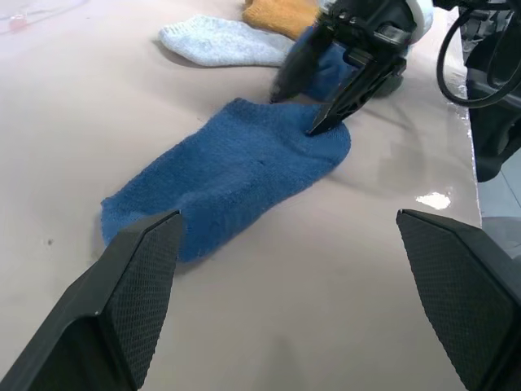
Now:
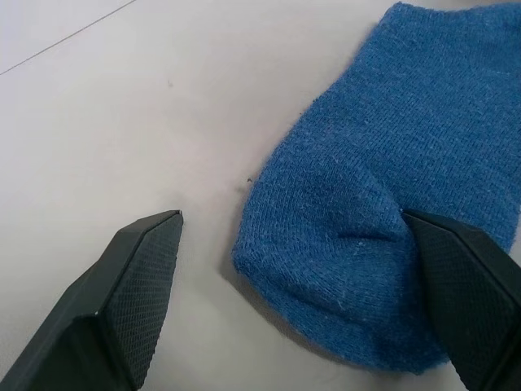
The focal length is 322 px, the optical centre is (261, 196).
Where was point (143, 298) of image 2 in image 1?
on the gripper
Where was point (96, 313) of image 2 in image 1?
on the gripper
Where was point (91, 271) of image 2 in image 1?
on the gripper
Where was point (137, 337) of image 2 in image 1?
on the gripper
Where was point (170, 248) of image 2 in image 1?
on the gripper
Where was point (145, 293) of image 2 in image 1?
on the gripper
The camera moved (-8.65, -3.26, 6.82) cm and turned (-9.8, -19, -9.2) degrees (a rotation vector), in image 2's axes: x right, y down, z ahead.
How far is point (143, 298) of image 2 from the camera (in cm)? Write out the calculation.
In image 1: it moves with the camera, so can't triangulate
Estimated depth ≈ 7.0 cm
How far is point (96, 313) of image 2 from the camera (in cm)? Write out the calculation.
In image 1: it moves with the camera, so can't triangulate
Estimated depth ≈ 5.5 cm
